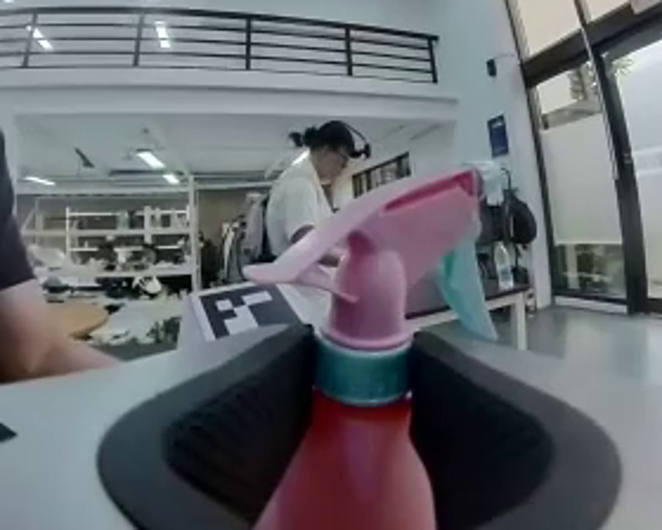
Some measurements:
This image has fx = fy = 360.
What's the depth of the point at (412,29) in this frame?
about 3389 millimetres
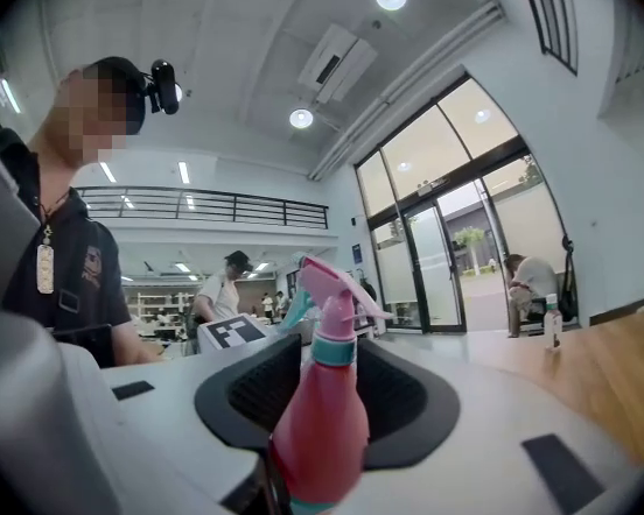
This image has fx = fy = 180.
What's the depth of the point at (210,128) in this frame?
about 2907 millimetres
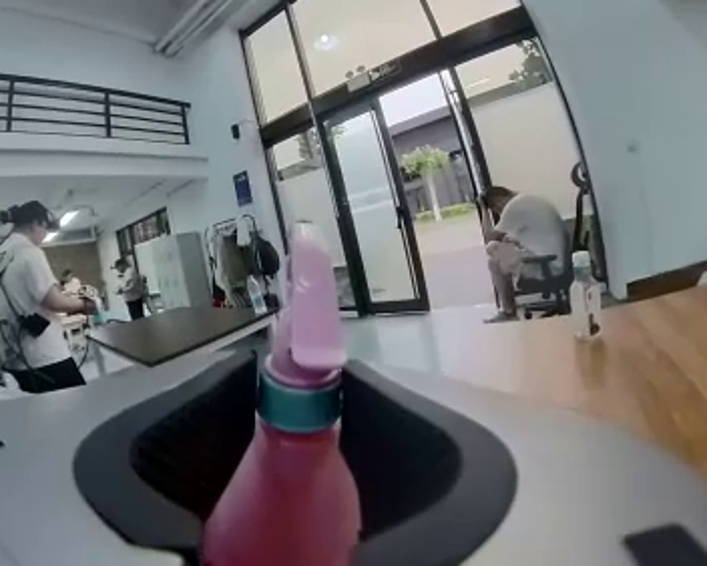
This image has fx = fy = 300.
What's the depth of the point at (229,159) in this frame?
about 3265 millimetres
